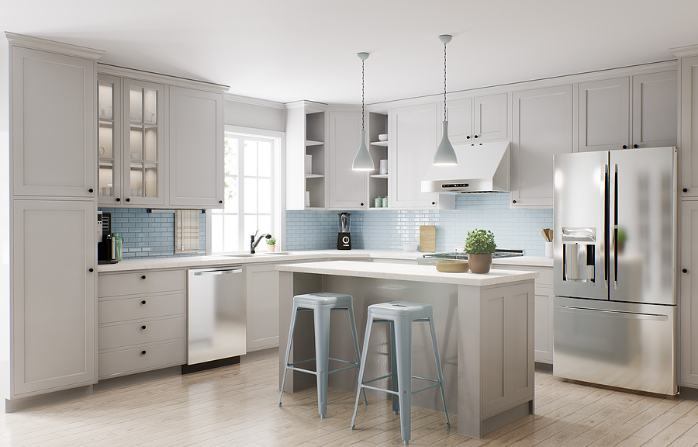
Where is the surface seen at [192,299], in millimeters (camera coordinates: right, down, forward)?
(-1277, 618, 4723)

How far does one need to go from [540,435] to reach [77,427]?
2.74 m

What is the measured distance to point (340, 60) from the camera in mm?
4438

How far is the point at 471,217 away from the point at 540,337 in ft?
4.94

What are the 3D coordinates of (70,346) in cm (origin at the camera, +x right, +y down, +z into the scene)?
(-193, 85, 401)

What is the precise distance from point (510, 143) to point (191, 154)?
9.28ft

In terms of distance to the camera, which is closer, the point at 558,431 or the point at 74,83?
the point at 558,431

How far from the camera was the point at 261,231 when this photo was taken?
6156 mm

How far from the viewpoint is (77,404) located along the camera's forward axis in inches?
155

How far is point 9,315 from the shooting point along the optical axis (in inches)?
148

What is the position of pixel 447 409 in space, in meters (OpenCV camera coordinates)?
(0.60, 1.14, 3.56)

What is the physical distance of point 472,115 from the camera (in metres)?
5.42

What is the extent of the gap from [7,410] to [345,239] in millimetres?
3655

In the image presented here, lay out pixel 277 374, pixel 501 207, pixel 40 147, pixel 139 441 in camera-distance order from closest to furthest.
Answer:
pixel 139 441
pixel 40 147
pixel 277 374
pixel 501 207

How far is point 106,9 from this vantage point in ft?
11.0

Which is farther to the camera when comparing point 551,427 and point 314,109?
point 314,109

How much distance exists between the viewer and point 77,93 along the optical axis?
13.3 feet

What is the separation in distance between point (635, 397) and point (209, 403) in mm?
3011

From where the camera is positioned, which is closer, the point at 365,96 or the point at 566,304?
the point at 566,304

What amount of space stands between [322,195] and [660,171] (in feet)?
10.9

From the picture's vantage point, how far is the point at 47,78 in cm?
391

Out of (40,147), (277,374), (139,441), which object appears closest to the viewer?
(139,441)

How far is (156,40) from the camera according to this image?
12.9 feet
